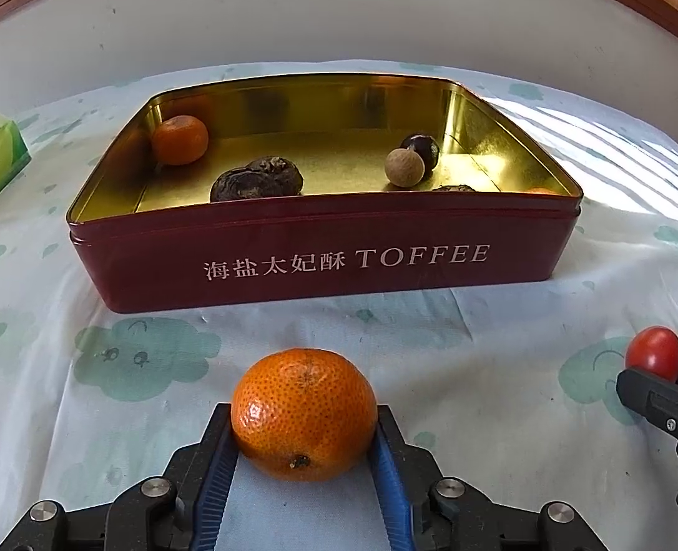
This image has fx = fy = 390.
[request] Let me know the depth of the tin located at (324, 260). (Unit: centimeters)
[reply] about 15.4 centimeters
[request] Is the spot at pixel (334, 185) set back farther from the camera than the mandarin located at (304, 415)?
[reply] yes
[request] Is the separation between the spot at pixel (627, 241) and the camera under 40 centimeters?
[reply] yes
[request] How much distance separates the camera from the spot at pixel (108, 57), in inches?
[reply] about 20.8 inches
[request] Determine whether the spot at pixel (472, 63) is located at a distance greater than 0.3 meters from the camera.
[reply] yes
